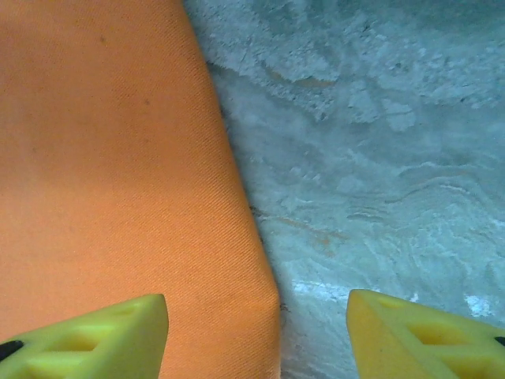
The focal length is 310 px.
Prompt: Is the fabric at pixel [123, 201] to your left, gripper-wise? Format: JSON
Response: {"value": true}

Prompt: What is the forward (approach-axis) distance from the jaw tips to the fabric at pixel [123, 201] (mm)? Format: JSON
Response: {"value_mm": 92}

